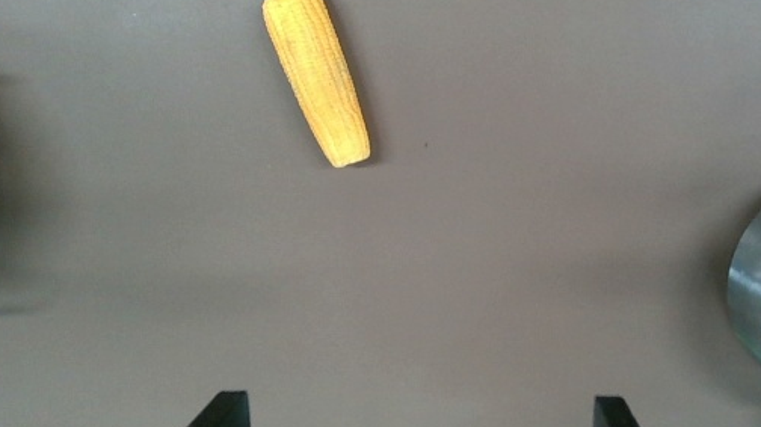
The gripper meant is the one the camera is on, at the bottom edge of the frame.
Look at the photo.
Relative to the gripper's fingertips, the corn is positioned 0.118 m left, 0.154 m up and 0.330 m forward.
